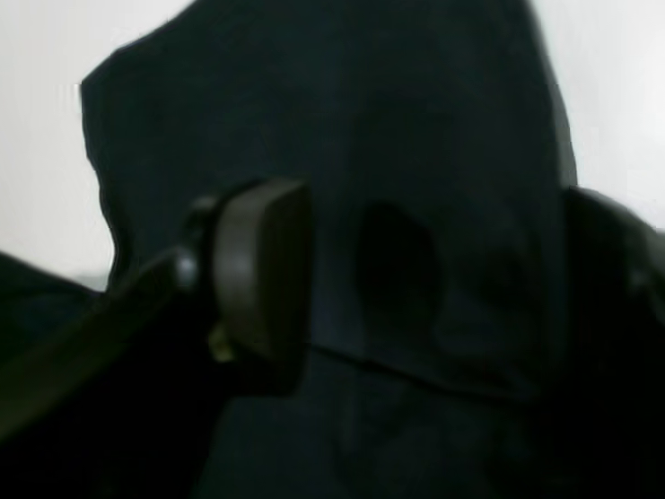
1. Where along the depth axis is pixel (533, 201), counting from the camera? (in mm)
approx. 100 millimetres
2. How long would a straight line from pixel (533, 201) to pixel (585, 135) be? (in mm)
approx. 19 millimetres
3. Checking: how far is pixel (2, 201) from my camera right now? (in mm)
approx. 286 millimetres
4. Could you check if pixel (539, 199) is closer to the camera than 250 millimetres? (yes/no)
yes
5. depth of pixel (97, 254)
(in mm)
approx. 230 millimetres
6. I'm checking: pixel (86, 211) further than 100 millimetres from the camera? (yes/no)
yes
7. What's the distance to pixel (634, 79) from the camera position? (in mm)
approx. 95 millimetres
